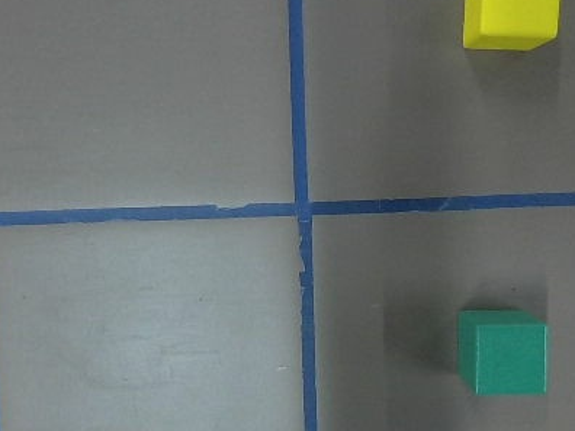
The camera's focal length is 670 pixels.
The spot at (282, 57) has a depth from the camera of 48.4 cm.
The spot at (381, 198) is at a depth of 49.0 cm.
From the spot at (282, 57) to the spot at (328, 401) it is 25.4 cm.
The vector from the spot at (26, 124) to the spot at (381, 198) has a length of 25.9 cm.
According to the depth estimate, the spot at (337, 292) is 49.4 cm from the camera.
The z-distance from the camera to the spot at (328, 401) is 49.9 cm.
